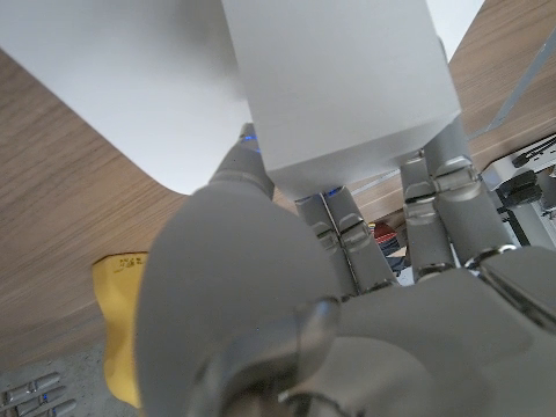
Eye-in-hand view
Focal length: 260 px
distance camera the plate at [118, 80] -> about 5.1 inches
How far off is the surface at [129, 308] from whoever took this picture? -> about 12.4 inches
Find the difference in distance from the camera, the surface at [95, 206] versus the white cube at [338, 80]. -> about 6.2 inches
